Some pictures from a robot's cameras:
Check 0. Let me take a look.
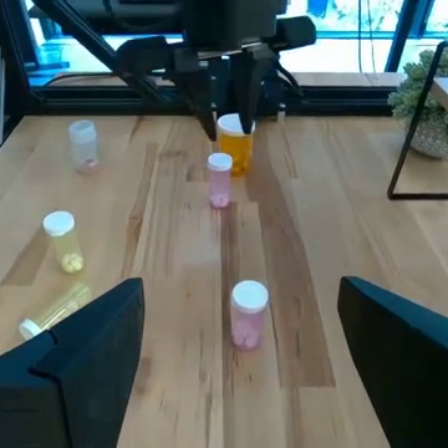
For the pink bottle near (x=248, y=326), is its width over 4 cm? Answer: nope
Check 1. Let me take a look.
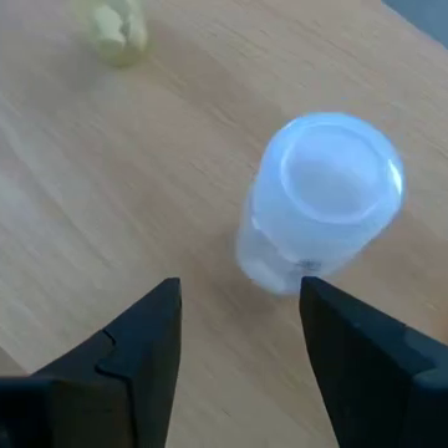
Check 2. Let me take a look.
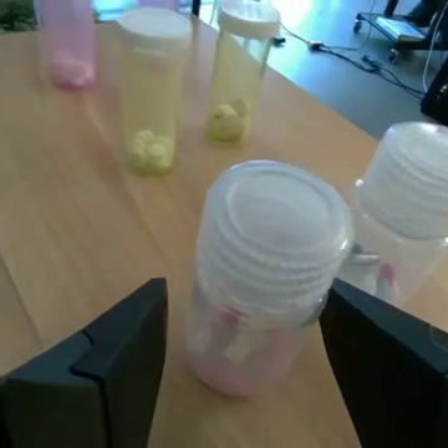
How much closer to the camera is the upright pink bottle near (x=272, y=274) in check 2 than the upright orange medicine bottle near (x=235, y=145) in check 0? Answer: 40.9 cm
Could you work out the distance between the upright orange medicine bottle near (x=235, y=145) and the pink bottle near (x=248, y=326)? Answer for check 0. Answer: about 25.3 cm
